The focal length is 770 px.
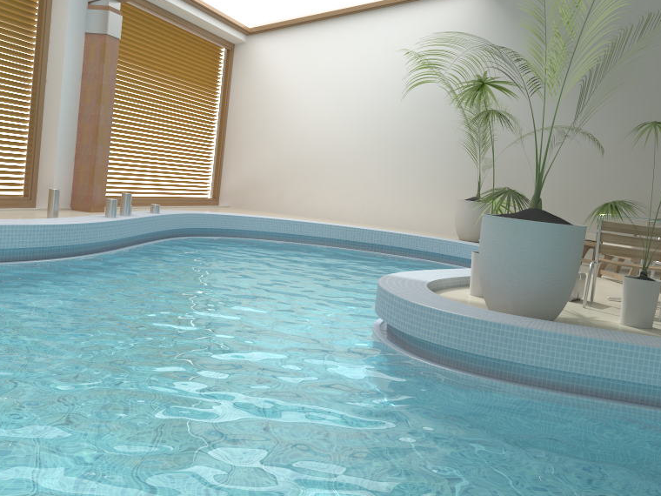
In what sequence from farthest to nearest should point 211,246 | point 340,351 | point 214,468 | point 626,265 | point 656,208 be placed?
point 656,208 → point 211,246 → point 626,265 → point 340,351 → point 214,468

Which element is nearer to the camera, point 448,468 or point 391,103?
point 448,468

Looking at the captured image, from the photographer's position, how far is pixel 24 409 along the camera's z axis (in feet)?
9.93

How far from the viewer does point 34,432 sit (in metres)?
2.80

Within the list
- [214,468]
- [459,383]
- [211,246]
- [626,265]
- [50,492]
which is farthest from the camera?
[211,246]

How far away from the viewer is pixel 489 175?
13119 millimetres

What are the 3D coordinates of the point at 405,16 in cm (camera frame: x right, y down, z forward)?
(131, -403, 1335)

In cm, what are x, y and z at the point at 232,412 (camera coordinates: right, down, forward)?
(-41, 69, 326)

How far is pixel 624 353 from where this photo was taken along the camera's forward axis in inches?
161

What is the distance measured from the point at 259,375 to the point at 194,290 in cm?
249

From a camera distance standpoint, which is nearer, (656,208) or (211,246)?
(211,246)

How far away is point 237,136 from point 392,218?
10.9 ft

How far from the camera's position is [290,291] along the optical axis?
6774 mm

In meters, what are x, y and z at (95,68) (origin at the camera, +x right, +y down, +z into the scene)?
(-2.89, -2.21, 9.49)

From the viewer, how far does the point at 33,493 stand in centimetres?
231

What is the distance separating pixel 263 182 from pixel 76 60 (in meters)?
5.29

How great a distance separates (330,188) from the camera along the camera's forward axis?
45.6 feet

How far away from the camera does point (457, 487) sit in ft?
8.90

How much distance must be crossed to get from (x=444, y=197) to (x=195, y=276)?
23.6 ft

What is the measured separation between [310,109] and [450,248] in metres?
4.56

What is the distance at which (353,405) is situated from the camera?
3.56m

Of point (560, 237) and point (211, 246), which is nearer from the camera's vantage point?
point (560, 237)

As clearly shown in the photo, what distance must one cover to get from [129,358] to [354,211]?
1005cm
